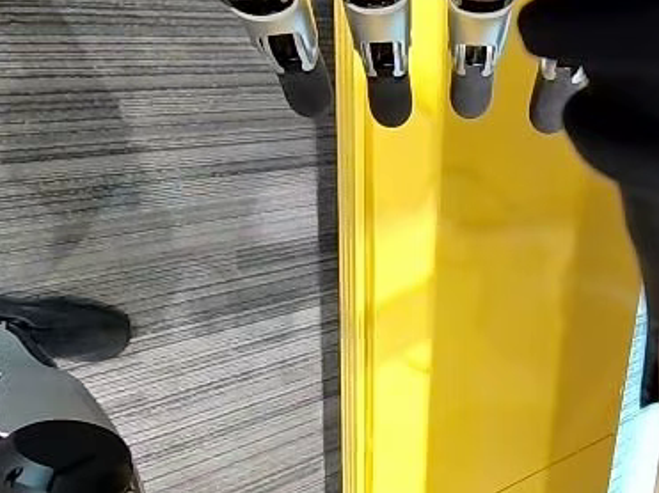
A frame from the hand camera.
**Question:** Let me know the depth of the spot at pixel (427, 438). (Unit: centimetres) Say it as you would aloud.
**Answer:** fifty-seven centimetres

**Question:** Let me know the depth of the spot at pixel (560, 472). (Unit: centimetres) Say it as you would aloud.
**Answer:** sixty-seven centimetres

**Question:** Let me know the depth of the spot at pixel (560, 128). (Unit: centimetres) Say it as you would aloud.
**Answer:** seventeen centimetres

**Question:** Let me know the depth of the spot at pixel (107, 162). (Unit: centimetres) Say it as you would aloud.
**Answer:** fifty-eight centimetres

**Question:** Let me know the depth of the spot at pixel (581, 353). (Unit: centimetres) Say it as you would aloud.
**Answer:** sixty-three centimetres

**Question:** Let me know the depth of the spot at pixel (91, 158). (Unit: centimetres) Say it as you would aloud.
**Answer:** fifty-eight centimetres

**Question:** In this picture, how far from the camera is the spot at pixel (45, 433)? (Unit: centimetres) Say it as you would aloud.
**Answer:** thirty-four centimetres

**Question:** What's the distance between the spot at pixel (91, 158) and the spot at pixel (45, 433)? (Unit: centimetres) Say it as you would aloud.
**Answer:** thirty-one centimetres

